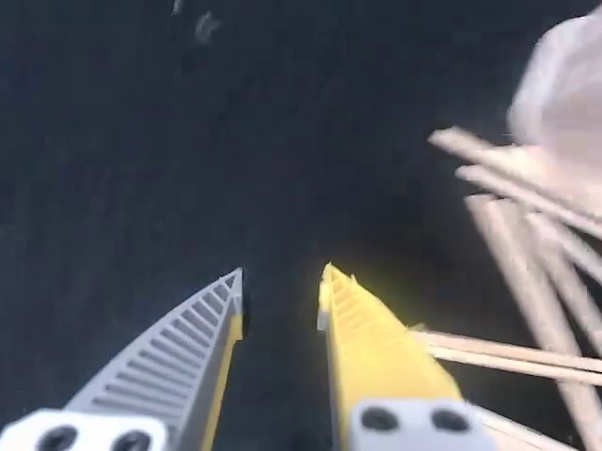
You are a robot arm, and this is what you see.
Could you estimate how far pixel 131,184 is from the camera in mm? Format: JSON
Answer:
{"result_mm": 215}
Tell me if pixel 126,69 is beyond 160 mm from the camera. Format: JSON
Answer:
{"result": true}
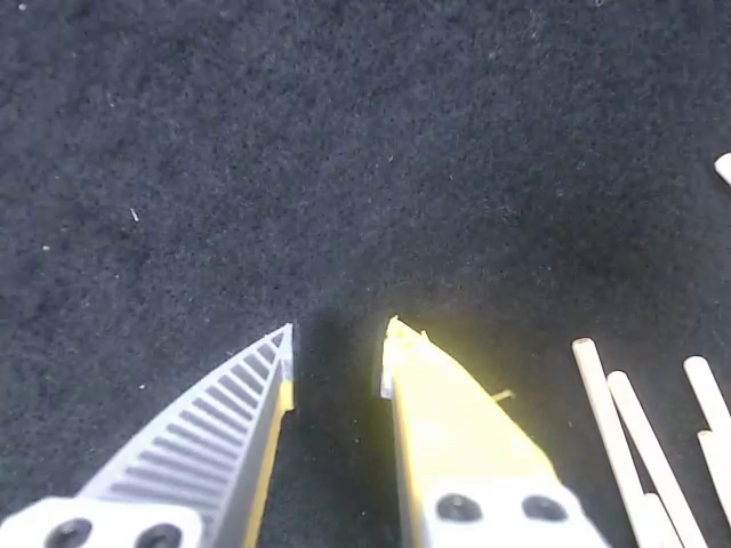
Could you estimate how far pixel 623,212 is from the camera in mm? Format: JSON
Answer:
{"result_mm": 142}
Tell me if pixel 432,467 is beyond 30 mm from the camera. Format: JSON
Answer:
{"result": true}
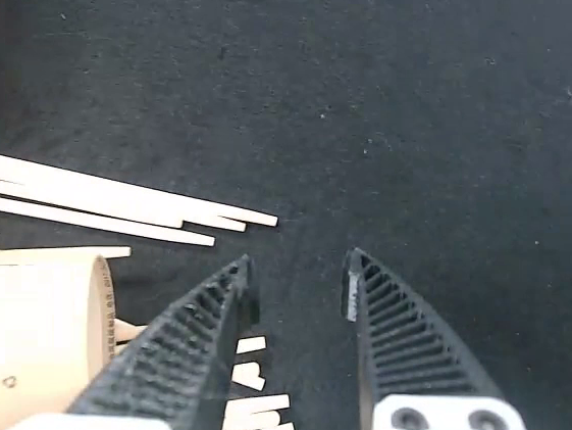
Could you estimate how far pixel 82,124 is from the camera in mm? Format: JSON
Answer:
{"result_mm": 227}
Tell me if pixel 321,263 is beyond 87 mm from the camera. Format: JSON
Answer:
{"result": true}
